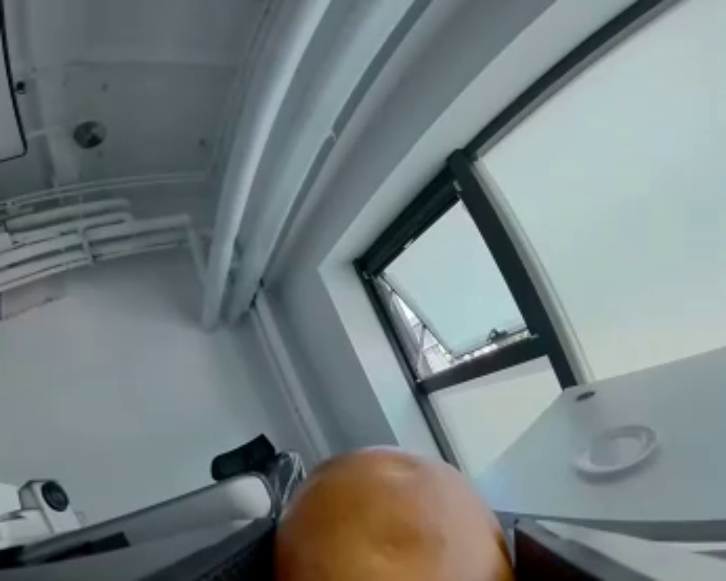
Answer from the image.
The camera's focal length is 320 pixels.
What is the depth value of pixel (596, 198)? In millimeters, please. Roughly 988 millimeters from the viewpoint.
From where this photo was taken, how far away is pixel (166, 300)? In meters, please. 2.391 meters.
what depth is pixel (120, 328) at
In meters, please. Close to 2.140 meters.
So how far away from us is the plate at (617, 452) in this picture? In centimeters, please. I'd estimate 38.1 centimeters.
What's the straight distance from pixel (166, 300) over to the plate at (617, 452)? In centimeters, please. Estimated: 284.3 centimeters.
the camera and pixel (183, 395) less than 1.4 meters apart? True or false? False
